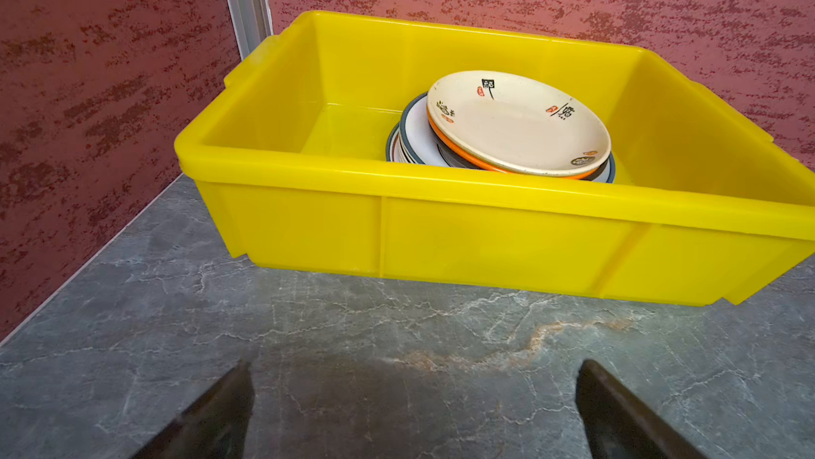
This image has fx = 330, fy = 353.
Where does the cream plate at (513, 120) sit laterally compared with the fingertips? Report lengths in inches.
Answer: 3.7 inches to the right to line up with the cream plate at (513, 120).
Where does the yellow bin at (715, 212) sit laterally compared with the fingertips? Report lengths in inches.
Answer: 6.1 inches to the right to line up with the yellow bin at (715, 212).
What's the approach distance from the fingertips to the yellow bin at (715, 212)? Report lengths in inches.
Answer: Something like 3.2 inches.
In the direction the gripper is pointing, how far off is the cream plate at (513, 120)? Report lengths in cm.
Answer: 23.2 centimeters along the approach axis.
